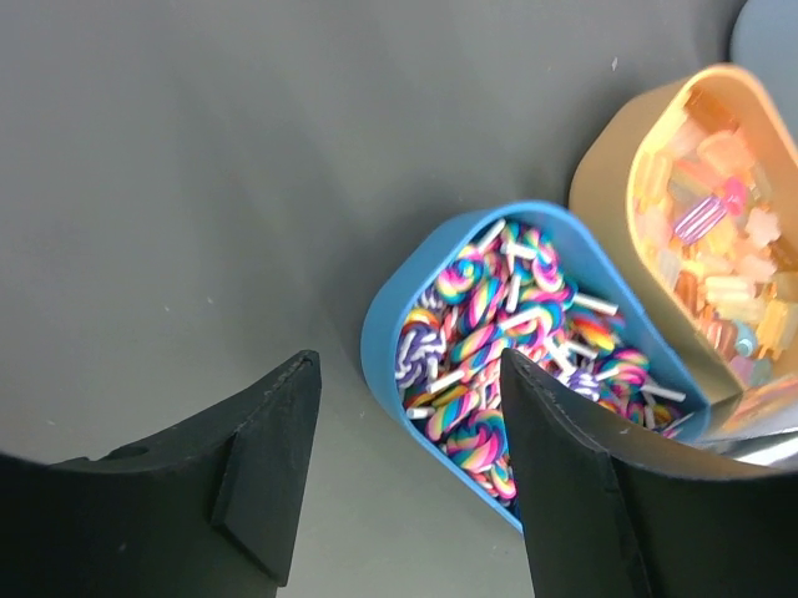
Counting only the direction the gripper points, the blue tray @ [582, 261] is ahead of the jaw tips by 6 centimetres.
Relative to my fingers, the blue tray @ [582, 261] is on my right.
